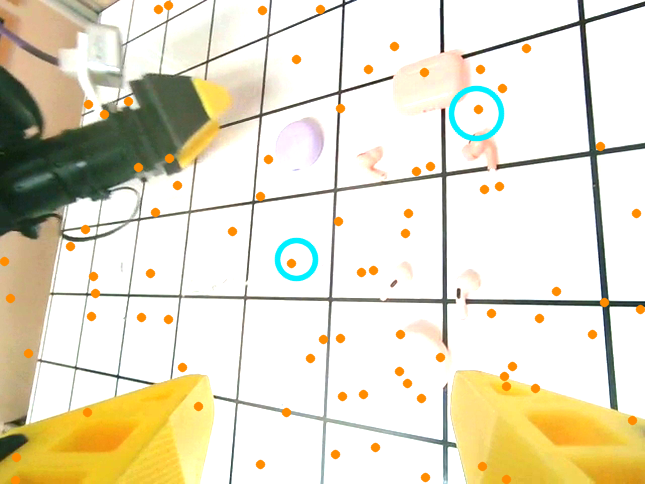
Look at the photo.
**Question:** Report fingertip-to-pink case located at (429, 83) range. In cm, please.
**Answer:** 28.9cm.

